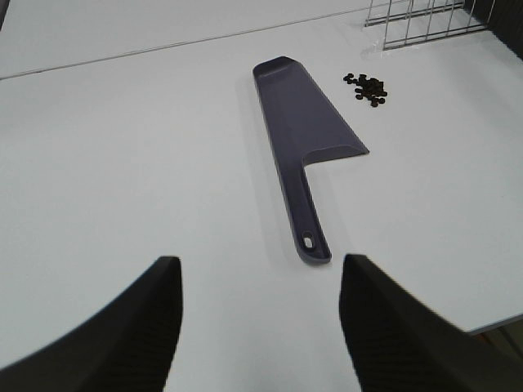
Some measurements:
**Question:** Tell me the sideways offset of the dustpan relative to the end effector.
a. 66 millimetres left
b. 66 millimetres right
**Answer:** b

**Question:** How much further along its pointing direction must the tool tip go to reach the level of the dustpan?
a. 213 millimetres
b. 402 millimetres
c. 60 millimetres
d. 113 millimetres
**Answer:** b

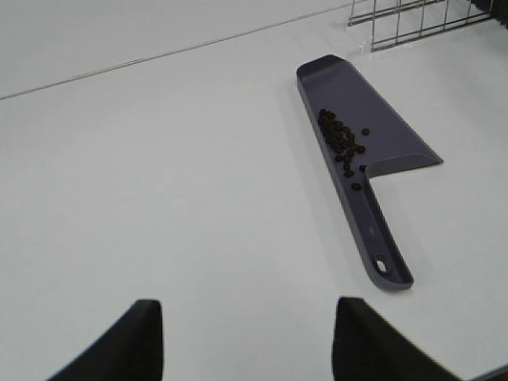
**Question:** Tell me the sideways offset of the dustpan handle relative to the end effector.
a. 127 millimetres right
b. 127 millimetres left
**Answer:** a

**Question:** How much further along its pointing direction must the tool tip go to reach the level of the dustpan handle?
a. 154 millimetres
b. 45 millimetres
c. 83 millimetres
d. 283 millimetres
**Answer:** d

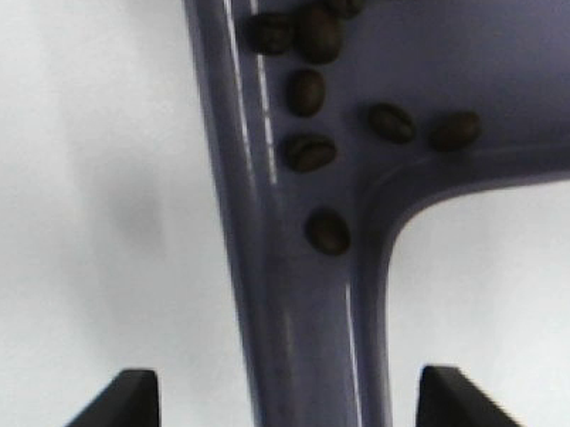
**Question:** Tell me the sideways offset of the pan @ (x=531, y=53) relative to the end effector.
a. 52 millimetres left
b. 52 millimetres right
**Answer:** b

**Question:** How much further along its pointing direction must the tool tip go to reach the level of the pan @ (x=531, y=53)?
a. 49 millimetres
b. 100 millimetres
**Answer:** a

